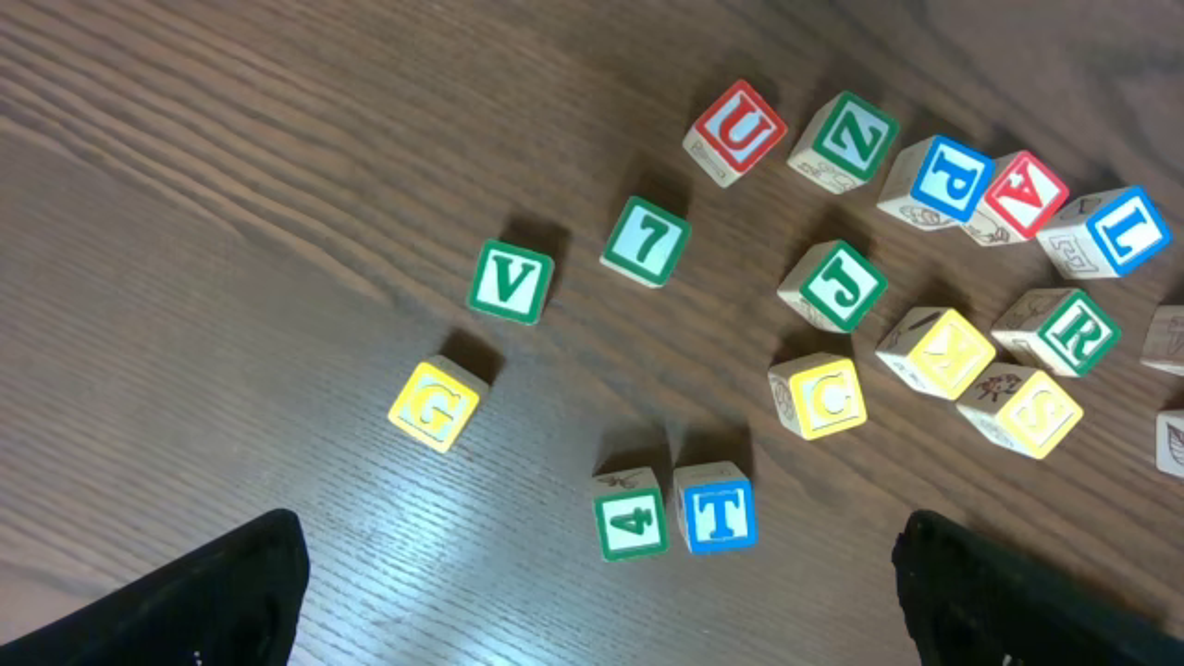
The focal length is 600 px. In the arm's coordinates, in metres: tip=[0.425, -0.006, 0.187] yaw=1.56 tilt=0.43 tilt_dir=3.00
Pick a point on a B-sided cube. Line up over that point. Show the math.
B-sided cube: at (833, 287)
Spot straight below the gripper: (571, 391)
Offset right in the image ≈ 0.112 m
Offset up in the image ≈ 0.049 m
Image right, in the arm's axes = (cos(yaw), sin(yaw)) = (cos(1.56), sin(1.56)) = (0.011, 1.000)
Image up, in the arm's axes = (-sin(yaw), cos(yaw)) = (-1.000, 0.011)
Move = offset right × image right + offset up × image up = 0.112 × (0.011, 1.000) + 0.049 × (-1.000, 0.011) = (-0.048, 0.113) m
Target = tip + move = (0.425, -0.006) + (-0.048, 0.113) = (0.377, 0.107) m
Distance to move = √((-0.048)² + 0.113²) = 0.123 m
Lined up before the move (within 0.02 m)? 0.123 ≥ 0.02, so no
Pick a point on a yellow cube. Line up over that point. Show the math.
Yellow cube: at (441, 394)
Spot straight below the gripper: (571, 391)
Offset right in the image ≈ -0.056 m
Offset up in the image ≈ 0.002 m
Image right, in the arm's axes = (cos(yaw), sin(yaw)) = (cos(1.56), sin(1.56)) = (0.011, 1.000)
Image up, in the arm's axes = (-sin(yaw), cos(yaw)) = (-1.000, 0.011)
Move = offset right × image right + offset up × image up = -0.056 × (0.011, 1.000) + 0.002 × (-1.000, 0.011) = (-0.003, -0.056) m
Target = tip + move = (0.425, -0.006) + (-0.003, -0.056) = (0.422, -0.062) m
Distance to move = √((-0.003)² + (-0.056)²) = 0.056 m
Lined up before the move (within 0.02 m)? 0.056 ≥ 0.02, so no
